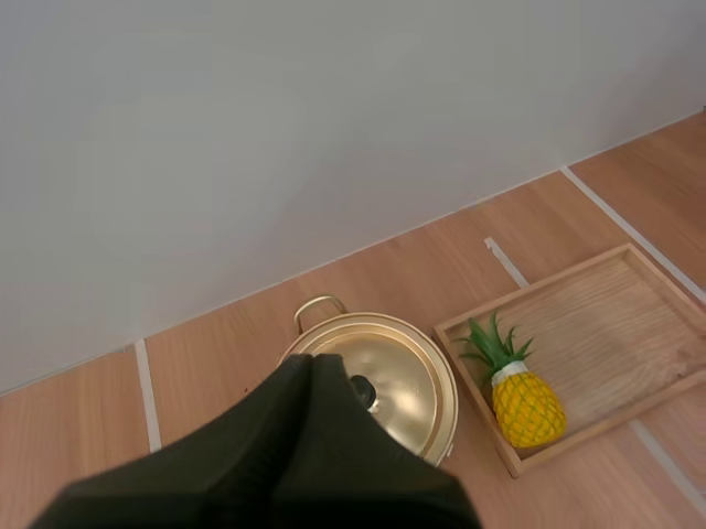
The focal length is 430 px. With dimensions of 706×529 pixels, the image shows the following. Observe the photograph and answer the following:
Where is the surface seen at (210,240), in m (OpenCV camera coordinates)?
(-0.155, -0.023, 0.441)

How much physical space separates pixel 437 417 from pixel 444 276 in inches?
8.05

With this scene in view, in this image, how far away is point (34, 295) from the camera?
15.86 inches

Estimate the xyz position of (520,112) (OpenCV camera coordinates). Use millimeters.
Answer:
(179, -169, 480)

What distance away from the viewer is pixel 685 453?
1.291ft

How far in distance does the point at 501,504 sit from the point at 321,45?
42.0 cm

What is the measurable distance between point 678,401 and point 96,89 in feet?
1.86

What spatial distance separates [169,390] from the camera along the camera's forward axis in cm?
48.2

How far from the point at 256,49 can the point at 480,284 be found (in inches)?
13.99

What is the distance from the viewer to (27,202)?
12.86 inches

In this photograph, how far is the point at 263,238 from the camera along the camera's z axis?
47.1 centimetres

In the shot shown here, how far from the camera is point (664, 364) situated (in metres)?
0.43

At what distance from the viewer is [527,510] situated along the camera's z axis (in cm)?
38.1

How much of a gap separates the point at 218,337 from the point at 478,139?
15.06 inches

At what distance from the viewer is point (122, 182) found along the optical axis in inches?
13.68

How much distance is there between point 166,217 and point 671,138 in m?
0.69

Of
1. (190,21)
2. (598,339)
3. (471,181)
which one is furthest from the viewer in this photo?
(471,181)

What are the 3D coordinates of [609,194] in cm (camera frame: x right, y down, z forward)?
(33.7, -9.4, 57.7)

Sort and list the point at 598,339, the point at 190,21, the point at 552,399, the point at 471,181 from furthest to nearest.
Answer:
the point at 471,181
the point at 598,339
the point at 552,399
the point at 190,21

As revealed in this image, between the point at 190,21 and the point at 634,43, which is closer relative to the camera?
the point at 190,21

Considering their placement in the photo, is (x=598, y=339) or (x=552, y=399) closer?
(x=552, y=399)

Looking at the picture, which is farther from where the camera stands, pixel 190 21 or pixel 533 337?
pixel 533 337

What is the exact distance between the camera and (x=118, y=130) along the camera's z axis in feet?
1.02
